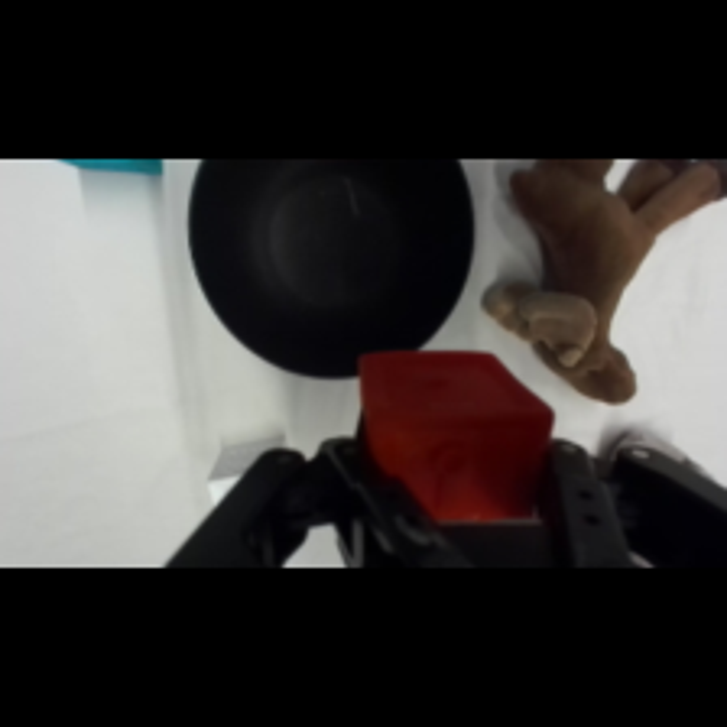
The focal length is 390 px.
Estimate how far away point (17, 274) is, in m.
0.30
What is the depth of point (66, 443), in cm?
33.2
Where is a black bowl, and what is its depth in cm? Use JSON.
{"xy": [313, 267], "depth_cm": 30.6}
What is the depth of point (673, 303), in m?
0.34
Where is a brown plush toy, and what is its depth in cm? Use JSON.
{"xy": [595, 241], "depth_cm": 26.6}
